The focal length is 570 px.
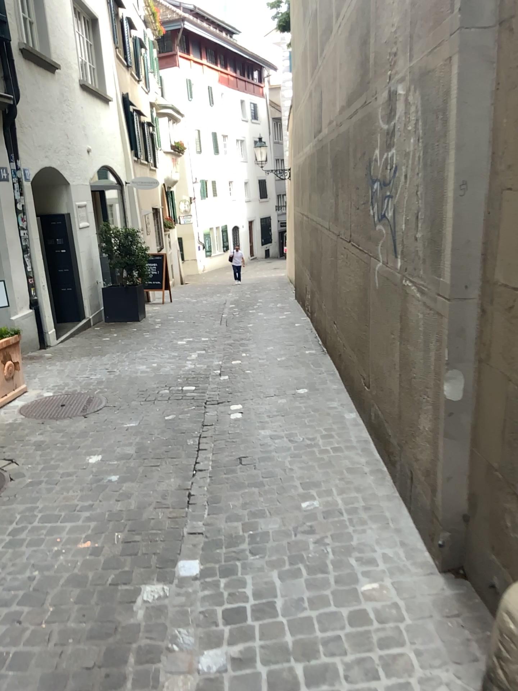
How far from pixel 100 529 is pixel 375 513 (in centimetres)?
138

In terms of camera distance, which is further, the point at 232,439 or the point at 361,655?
the point at 232,439

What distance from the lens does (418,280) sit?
241cm

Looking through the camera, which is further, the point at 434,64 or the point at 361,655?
the point at 434,64

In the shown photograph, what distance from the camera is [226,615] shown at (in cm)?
220

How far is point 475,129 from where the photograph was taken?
1.95 metres

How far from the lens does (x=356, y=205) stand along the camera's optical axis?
3.92 m

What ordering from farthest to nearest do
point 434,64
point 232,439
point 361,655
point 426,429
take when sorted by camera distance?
point 232,439
point 426,429
point 434,64
point 361,655

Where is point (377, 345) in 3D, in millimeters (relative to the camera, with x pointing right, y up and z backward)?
(702, -44, -3352)

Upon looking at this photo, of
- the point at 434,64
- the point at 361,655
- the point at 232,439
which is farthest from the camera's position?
the point at 232,439

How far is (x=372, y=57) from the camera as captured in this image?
330 centimetres

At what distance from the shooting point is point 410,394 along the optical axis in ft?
8.68

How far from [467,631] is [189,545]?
1.28 meters

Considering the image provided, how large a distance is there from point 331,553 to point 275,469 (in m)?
0.95

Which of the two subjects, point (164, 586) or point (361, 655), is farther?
point (164, 586)

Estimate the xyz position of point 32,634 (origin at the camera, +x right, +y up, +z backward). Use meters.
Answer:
(-0.84, -1.11, -2.14)

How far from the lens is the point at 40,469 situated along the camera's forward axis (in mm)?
3609

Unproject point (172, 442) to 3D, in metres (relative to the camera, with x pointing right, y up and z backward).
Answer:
(-0.59, -0.72, -3.95)

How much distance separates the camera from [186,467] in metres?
3.56

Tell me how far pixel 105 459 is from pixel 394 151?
2544 millimetres

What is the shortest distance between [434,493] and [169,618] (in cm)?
114

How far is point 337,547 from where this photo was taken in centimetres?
256

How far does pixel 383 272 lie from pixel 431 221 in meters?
0.95
